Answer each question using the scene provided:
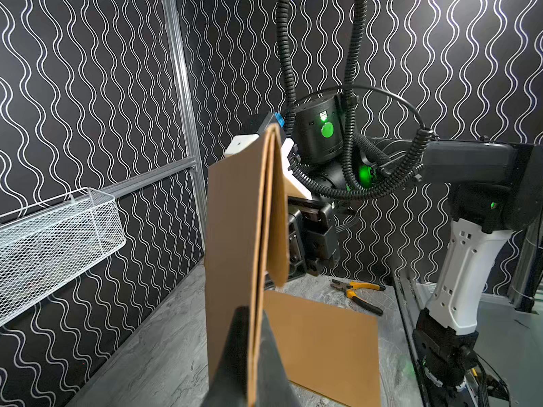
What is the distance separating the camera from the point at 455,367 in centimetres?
46.8

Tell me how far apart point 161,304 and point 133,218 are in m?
0.289

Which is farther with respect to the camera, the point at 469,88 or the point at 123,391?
the point at 469,88

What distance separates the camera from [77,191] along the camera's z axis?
1.551ft

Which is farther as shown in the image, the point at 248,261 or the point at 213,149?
the point at 213,149

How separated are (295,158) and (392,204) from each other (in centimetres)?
61.8

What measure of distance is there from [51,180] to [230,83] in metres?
0.568

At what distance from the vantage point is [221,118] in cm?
81.8

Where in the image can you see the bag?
(236, 229)

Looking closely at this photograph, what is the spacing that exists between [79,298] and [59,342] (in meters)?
0.088

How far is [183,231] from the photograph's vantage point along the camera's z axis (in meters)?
0.896

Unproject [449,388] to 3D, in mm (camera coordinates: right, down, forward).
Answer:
(344, 337, 494)

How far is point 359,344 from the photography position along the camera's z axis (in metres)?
0.602

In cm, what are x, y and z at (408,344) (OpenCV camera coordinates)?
(33.2, 32.2, 60.5)

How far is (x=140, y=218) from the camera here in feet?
2.283

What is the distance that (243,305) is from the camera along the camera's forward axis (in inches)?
3.38

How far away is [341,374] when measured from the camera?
1.770 feet

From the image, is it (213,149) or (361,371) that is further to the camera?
(213,149)
